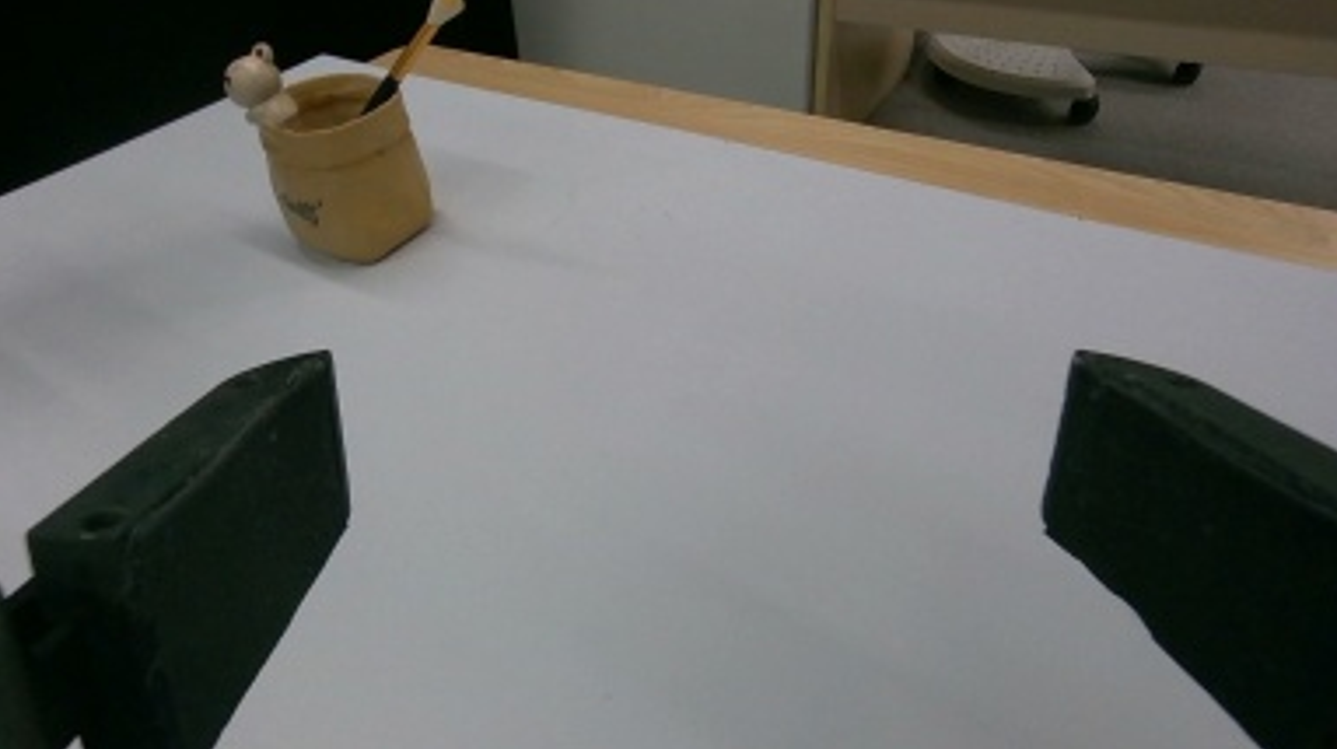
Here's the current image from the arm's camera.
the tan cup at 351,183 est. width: 0.075 m
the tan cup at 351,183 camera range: 0.376 m
